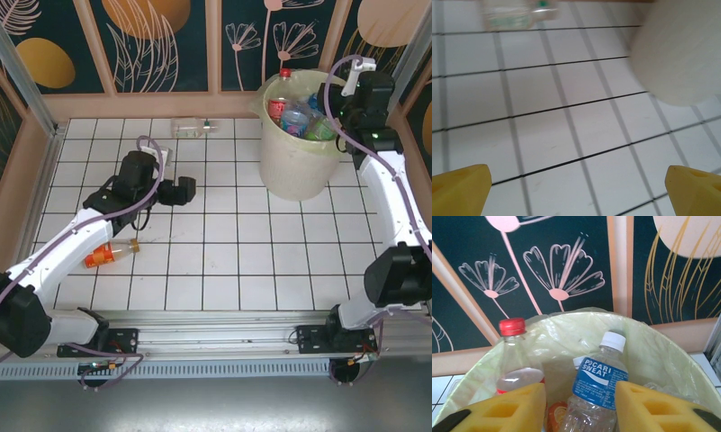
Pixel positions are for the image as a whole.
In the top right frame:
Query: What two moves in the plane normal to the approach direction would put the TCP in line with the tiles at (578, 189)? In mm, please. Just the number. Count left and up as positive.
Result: [-3, -168]
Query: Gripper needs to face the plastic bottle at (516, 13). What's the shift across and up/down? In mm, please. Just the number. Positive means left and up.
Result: [123, 86]
